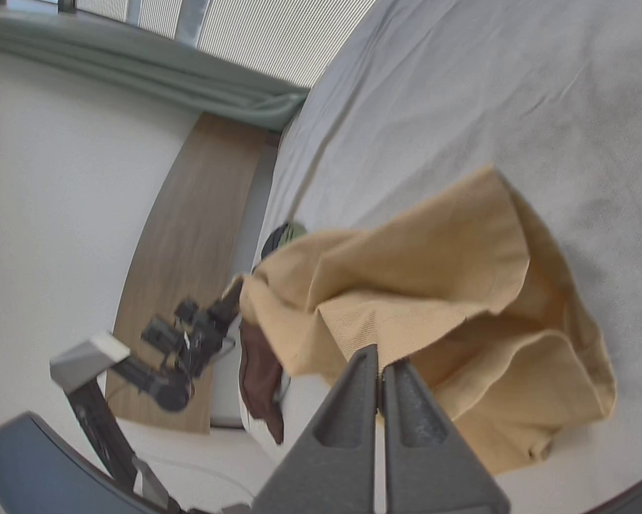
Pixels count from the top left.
Is the spot at pixel (213,329) or the spot at pixel (185,177) the nearer one?

spot at pixel (213,329)

Length of the straight line joining the spot at pixel (326,202) and the spot at pixel (221,200) in m? Number only.

0.805

What distance is there between the spot at pixel (213,329) and the spot at pixel (552,58) in m? Number only.

0.564

Compute the depth of the spot at pixel (163,128) in camera coordinates. (Unit: m) Number only.

1.171

What is the direct line distance between the spot at pixel (185,177) and the spot at pixel (163,128) in m? Number only.

0.373

Estimate how far from the lens the spot at pixel (221,200) is. (Unit: m) Number only.

1.154

